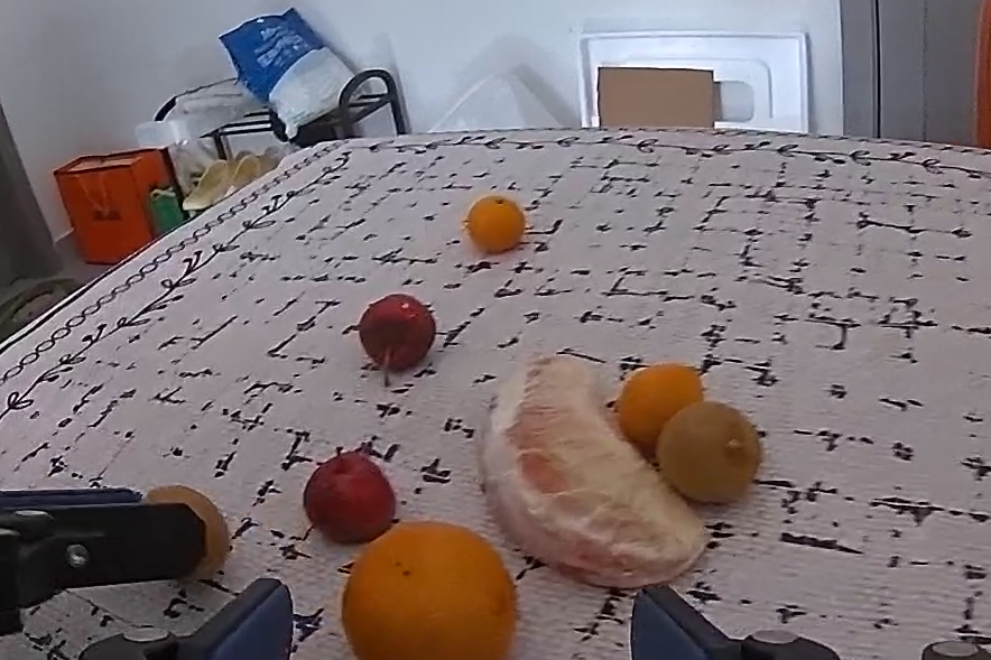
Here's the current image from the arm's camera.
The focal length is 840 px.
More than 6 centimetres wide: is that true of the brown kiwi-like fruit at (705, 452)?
nope

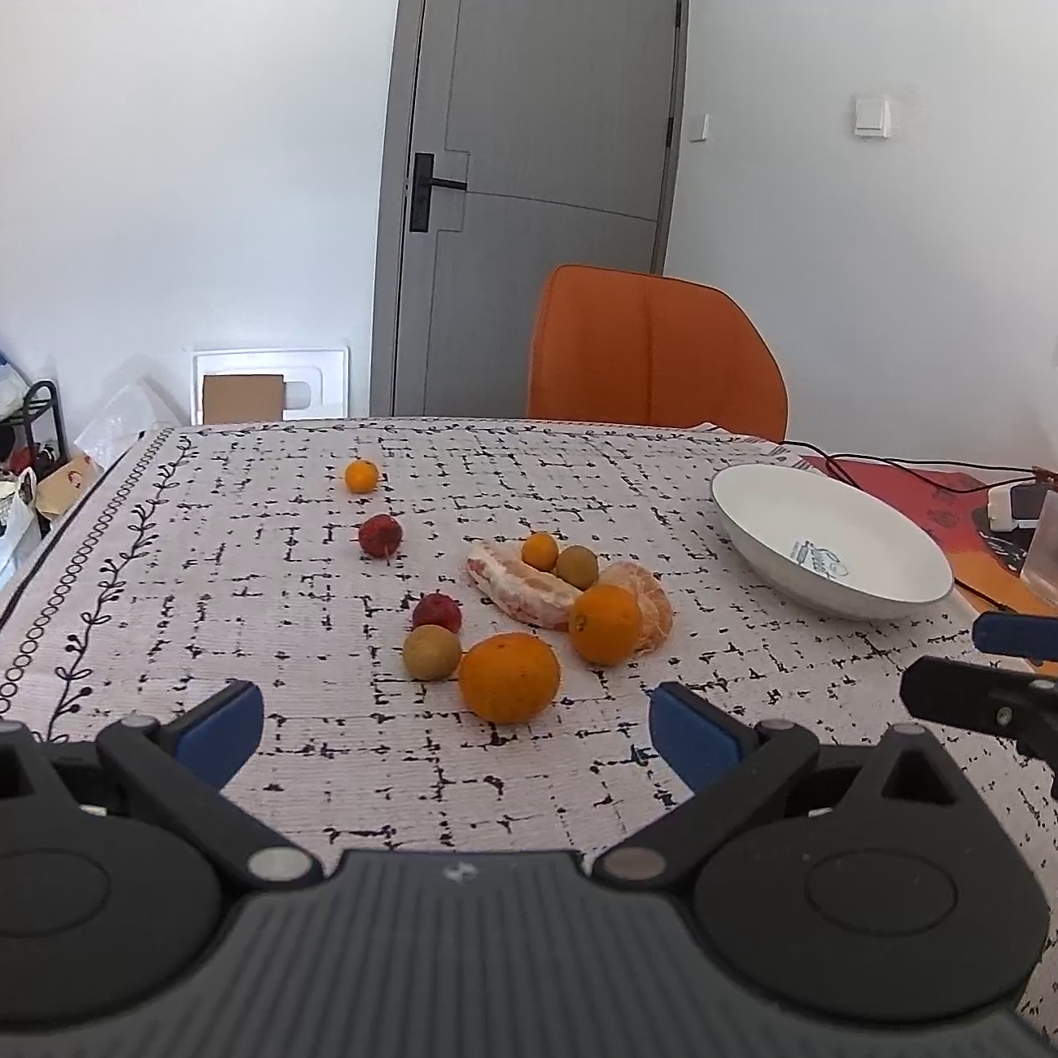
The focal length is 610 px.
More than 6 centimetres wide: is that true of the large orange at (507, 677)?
nope

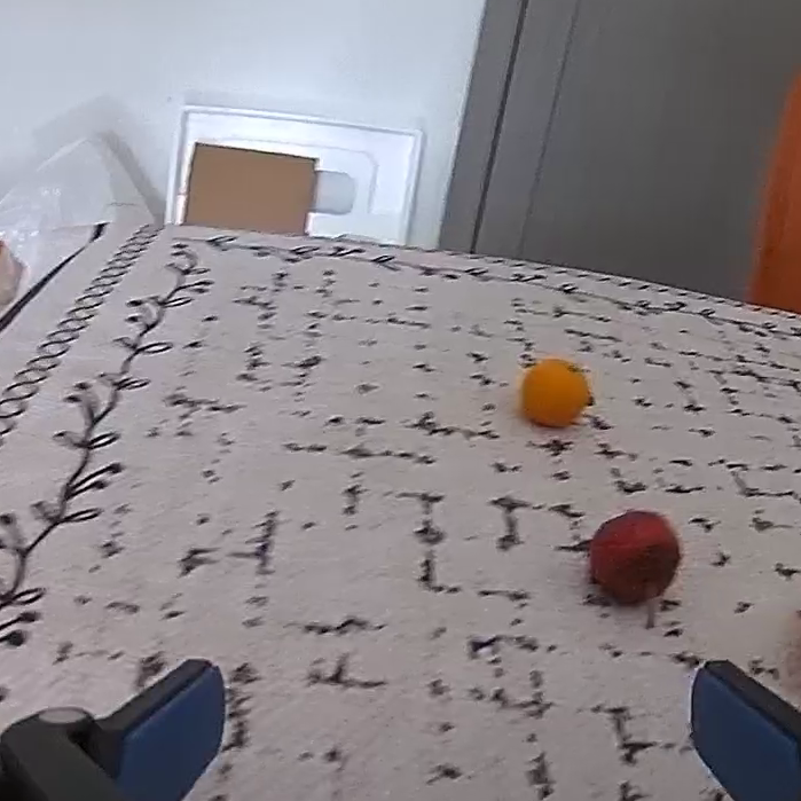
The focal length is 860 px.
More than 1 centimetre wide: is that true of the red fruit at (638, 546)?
yep

